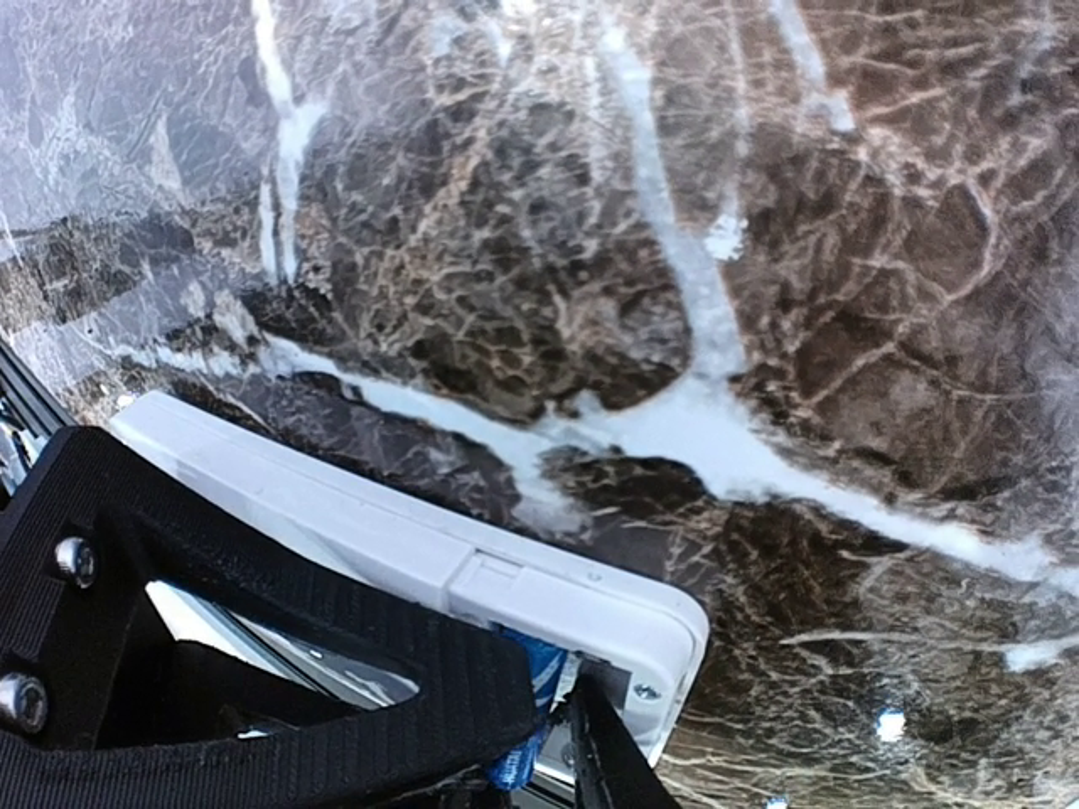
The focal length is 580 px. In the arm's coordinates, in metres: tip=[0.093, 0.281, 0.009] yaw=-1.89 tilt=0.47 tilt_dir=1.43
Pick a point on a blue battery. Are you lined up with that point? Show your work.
Blue battery: pixel (515, 767)
Where the gripper would land: (548, 661)
Gap right in the picture ≈ 0.003 m
Gap up in the picture ≈ -0.004 m
Picture right, in the arm's axes = (cos(yaw), sin(yaw)) = (cos(-1.89), sin(-1.89)) = (-0.314, -0.949)
Picture up, in the arm's axes = (-sin(yaw), cos(yaw)) = (0.949, -0.314)
Move = gap right * picture right + gap up * picture up = 0.003 * (-0.314, -0.949) + (-0.004) * (0.949, -0.314) = (-0.005, -0.002) m
Goal = tip + move = (0.093, 0.281) + (-0.005, -0.002) = (0.088, 0.279) m
Distance to move = sqrt((-0.005)^2 + (-0.002)^2) = 0.005 m
Lined up (within 0.02 m)? 0.005 < 0.02, so yes
